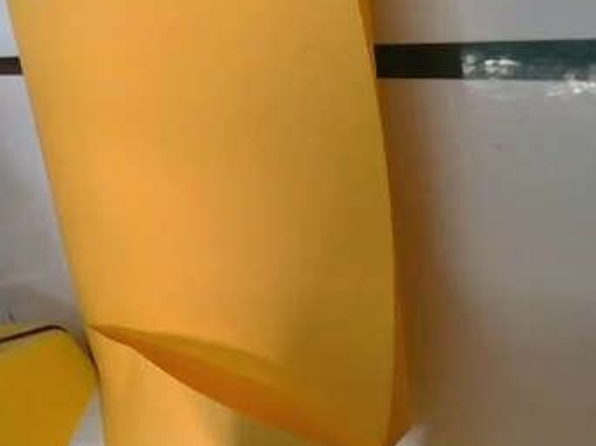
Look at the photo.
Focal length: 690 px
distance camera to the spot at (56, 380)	14.2 cm.
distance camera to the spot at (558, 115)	7.2 cm.
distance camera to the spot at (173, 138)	10.6 cm.
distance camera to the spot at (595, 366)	7.5 cm.
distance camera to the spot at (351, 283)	8.9 cm.
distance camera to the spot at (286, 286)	9.6 cm.
